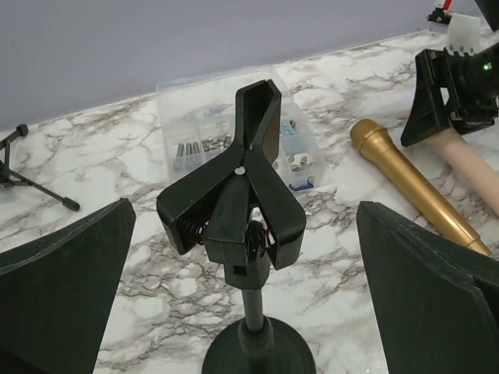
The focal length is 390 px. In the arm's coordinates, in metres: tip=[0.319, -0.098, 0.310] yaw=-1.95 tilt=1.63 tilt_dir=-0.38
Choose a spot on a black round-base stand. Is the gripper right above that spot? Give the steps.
Black round-base stand: pixel (232, 372)
Where the gripper would land: (247, 212)
Gap right in the image ≈ -0.023 m
Gap up in the image ≈ 0.015 m (as if seen from straight overhead; perspective puts the point's pixel below the landing spot)
Image right, in the arm's axes = (cos(yaw), sin(yaw)) = (cos(-1.95), sin(-1.95)) = (-0.370, -0.929)
Image up, in the arm's axes = (-sin(yaw), cos(yaw)) = (0.929, -0.370)
Move = gap right · image right + gap up · image up = -0.023 · (-0.370, -0.929) + 0.015 · (0.929, -0.370) = (0.022, 0.016) m
Target = tip + move = (0.319, -0.098) + (0.022, 0.016) = (0.341, -0.082) m
Distance to move = √(0.022² + 0.016²) = 0.027 m
Lined up (within 0.02 m)? 0.027 ≥ 0.02, so no
